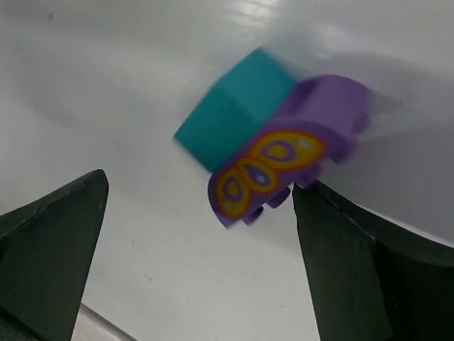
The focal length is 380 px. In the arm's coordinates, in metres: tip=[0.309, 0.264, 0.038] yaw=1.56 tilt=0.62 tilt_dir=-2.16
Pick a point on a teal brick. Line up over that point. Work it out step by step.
Teal brick: at (234, 109)
Going straight down, the gripper lands at: (223, 154)
Offset right in the picture ≈ 0.018 m
Offset up in the picture ≈ 0.038 m
Picture right, in the arm's axes = (cos(yaw), sin(yaw)) = (cos(1.56), sin(1.56)) = (0.011, 1.000)
Picture up, in the arm's axes = (-sin(yaw), cos(yaw)) = (-1.000, 0.011)
Move = offset right × picture right + offset up × picture up = 0.018 × (0.011, 1.000) + 0.038 × (-1.000, 0.011) = (-0.038, 0.018) m
Goal = tip + move = (0.309, 0.264) + (-0.038, 0.018) = (0.271, 0.282) m
Length of the move = √((-0.038)² + 0.018²) = 0.042 m
Lined up before moving (within 0.02 m)? 0.042 ≥ 0.02, so no
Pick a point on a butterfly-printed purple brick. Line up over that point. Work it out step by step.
Butterfly-printed purple brick: at (321, 109)
Going straight down, the gripper lands at: (223, 154)
Offset right in the picture ≈ 0.043 m
Offset up in the picture ≈ 0.041 m
Picture right, in the arm's axes = (cos(yaw), sin(yaw)) = (cos(1.56), sin(1.56)) = (0.011, 1.000)
Picture up, in the arm's axes = (-sin(yaw), cos(yaw)) = (-1.000, 0.011)
Move = offset right × picture right + offset up × picture up = 0.043 × (0.011, 1.000) + 0.041 × (-1.000, 0.011) = (-0.041, 0.043) m
Goal = tip + move = (0.309, 0.264) + (-0.041, 0.043) = (0.268, 0.307) m
Length of the move = √((-0.041)² + 0.043²) = 0.059 m
Lined up before moving (within 0.02 m)? 0.059 ≥ 0.02, so no
